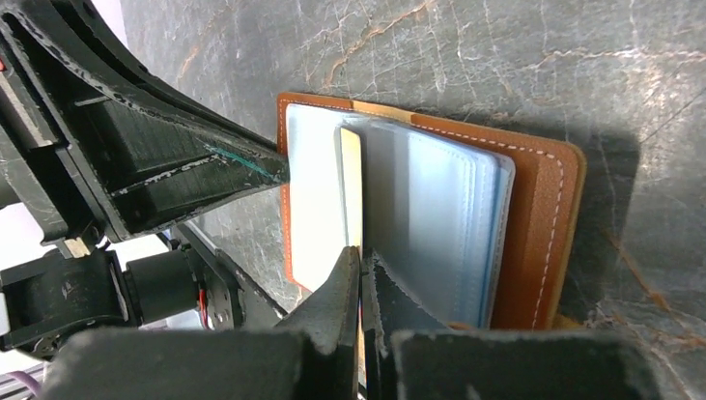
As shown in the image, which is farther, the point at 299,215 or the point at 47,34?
the point at 299,215

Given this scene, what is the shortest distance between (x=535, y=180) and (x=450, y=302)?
0.046 metres

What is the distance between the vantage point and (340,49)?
0.558 feet

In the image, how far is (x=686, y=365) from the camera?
88 mm

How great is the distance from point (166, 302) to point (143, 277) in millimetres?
31

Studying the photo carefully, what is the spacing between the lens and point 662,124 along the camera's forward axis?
0.084 metres

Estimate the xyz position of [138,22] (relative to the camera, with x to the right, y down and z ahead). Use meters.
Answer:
(-0.231, -0.191, 0.459)

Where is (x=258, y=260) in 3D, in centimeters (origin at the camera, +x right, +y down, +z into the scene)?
(-6.8, 4.3, 30.1)

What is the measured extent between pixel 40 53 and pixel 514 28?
0.162 meters

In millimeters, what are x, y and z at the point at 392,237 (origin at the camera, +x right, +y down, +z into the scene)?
(15, 14, 152)

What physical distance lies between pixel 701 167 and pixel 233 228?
0.995ft

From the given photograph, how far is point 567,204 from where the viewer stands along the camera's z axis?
96 millimetres

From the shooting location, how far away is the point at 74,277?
344mm

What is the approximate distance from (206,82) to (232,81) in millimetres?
55

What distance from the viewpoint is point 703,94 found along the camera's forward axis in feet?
0.255

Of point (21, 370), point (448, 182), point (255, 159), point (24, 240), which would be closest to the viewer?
point (448, 182)

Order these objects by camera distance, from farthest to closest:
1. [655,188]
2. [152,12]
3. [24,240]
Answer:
[24,240], [152,12], [655,188]

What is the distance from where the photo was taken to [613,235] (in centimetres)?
9.6

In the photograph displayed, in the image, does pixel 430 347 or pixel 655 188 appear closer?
pixel 430 347

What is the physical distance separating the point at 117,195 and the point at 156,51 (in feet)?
0.961

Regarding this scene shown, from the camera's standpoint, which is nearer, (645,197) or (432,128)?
(645,197)

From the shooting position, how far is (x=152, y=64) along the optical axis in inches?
17.60

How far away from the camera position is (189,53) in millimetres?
334
